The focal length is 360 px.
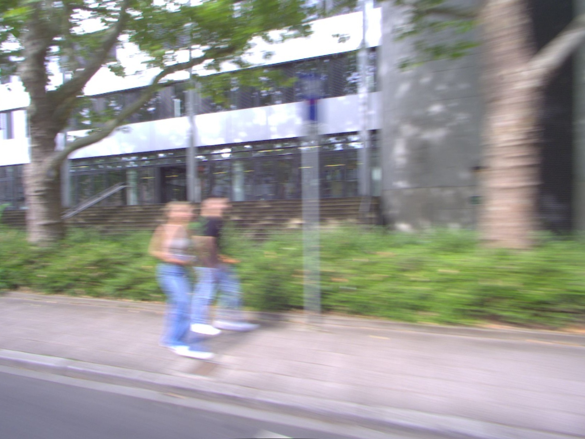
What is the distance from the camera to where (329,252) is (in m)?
6.34

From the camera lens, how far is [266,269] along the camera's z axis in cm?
577

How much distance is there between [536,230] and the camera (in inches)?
193

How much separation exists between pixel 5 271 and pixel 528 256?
889 cm

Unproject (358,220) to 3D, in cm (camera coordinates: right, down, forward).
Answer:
(216, 4, 1185)

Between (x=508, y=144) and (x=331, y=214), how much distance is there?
7847mm

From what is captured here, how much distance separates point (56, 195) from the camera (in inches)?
297

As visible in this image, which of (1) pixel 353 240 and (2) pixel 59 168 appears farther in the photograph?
(2) pixel 59 168

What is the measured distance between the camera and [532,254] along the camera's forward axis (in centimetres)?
476

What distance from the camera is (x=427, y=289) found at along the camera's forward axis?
5170 millimetres

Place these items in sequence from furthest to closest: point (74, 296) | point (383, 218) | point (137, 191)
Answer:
1. point (137, 191)
2. point (383, 218)
3. point (74, 296)

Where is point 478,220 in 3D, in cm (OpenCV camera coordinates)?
(585, 5, 1166)

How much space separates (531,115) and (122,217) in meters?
14.7

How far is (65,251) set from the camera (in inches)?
287

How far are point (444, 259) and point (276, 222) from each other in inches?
308

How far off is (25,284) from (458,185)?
11879 mm

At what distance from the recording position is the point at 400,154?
12546 mm

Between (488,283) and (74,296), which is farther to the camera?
(74,296)

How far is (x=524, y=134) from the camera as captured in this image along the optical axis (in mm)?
4618

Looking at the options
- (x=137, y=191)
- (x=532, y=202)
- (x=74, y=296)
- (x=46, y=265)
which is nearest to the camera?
(x=532, y=202)

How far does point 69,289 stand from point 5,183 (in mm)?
25326

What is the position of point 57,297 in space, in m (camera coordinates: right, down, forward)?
(-4.25, 1.36, 6.26)

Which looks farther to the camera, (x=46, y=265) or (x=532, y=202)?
(x=46, y=265)
